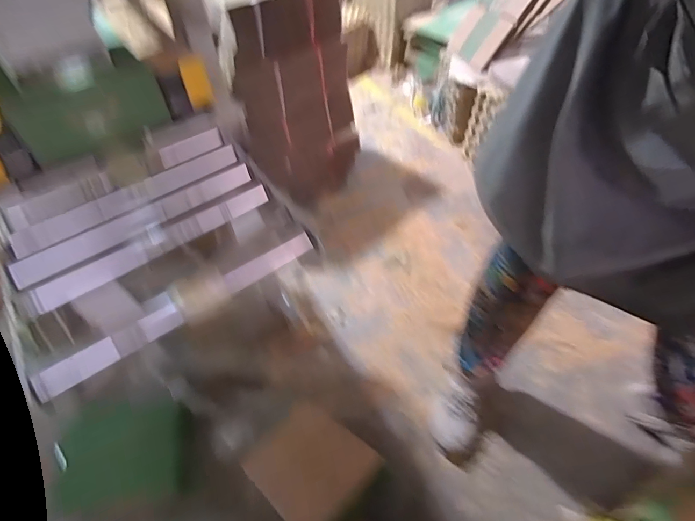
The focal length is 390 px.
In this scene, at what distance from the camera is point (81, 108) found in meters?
0.562

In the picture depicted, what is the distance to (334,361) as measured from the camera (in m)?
1.051

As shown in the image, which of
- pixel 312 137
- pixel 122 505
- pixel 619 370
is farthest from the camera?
pixel 312 137

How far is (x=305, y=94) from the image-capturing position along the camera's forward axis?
1.406 meters

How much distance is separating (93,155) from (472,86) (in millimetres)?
1346

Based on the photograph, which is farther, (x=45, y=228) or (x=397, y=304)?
(x=397, y=304)

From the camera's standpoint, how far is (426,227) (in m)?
1.361

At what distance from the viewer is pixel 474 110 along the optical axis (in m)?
1.484

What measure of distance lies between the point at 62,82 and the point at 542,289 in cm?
76.9

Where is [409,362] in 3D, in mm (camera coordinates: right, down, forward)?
(166, 276, 1047)

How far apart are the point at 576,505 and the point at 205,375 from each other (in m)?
0.877

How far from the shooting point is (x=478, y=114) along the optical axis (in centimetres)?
147.0

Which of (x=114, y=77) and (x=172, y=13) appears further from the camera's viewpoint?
(x=172, y=13)

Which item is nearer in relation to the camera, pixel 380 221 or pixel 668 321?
pixel 668 321

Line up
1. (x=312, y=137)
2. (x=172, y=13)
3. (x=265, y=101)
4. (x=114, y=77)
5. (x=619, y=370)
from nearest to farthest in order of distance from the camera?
(x=114, y=77) → (x=172, y=13) → (x=619, y=370) → (x=265, y=101) → (x=312, y=137)

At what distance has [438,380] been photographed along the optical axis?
0.996 m

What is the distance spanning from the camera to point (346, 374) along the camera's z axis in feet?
3.367

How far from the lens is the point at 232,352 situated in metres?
1.029

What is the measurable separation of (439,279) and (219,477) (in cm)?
78.2

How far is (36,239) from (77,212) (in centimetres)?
5.6

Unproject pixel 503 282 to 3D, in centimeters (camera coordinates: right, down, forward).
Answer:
(26.2, 3.7, 65.0)

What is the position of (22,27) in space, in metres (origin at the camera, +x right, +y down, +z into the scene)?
(-0.420, -0.302, 0.504)

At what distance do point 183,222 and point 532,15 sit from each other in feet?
4.798
